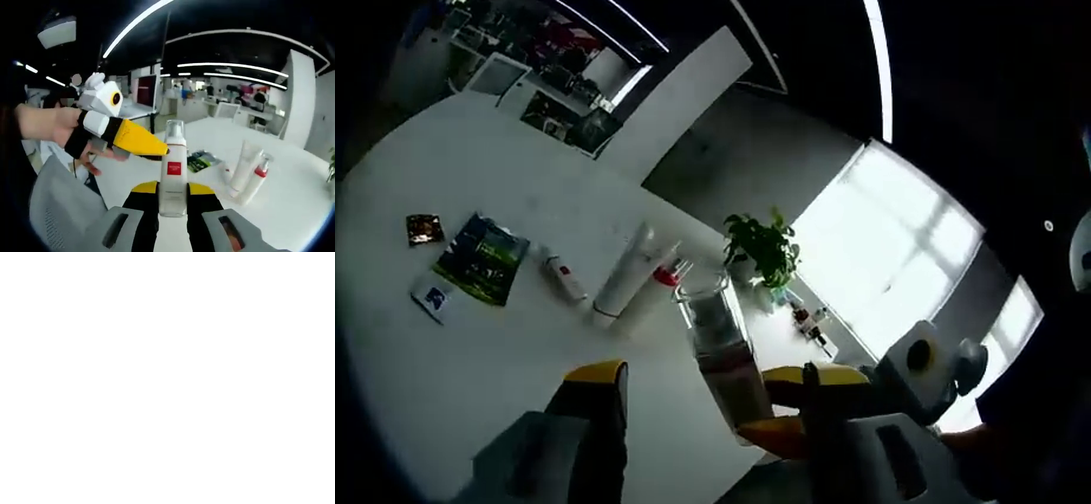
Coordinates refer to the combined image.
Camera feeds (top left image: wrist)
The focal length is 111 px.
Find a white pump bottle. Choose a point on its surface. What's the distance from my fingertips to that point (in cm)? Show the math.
Where the fingertips would meet: at (183, 176), depth ≈ 12.8 cm
White pump bottle: at (173, 171), depth ≈ 10.9 cm
Ahead = object depth − fingertip depth = 10.9 − 12.8 = -1.9 cm
Right of the fingertips ≈ -1.3 cm
Down from the fingertips ≈ -1.5 cm
Total distance = √(ahead² + right² + down²) = √((-1.9)² + (-1.3)² + (-1.5)²) = 2.7 cm
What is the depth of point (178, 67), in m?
4.509
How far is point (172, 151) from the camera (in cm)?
12.2
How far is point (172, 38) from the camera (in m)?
2.669
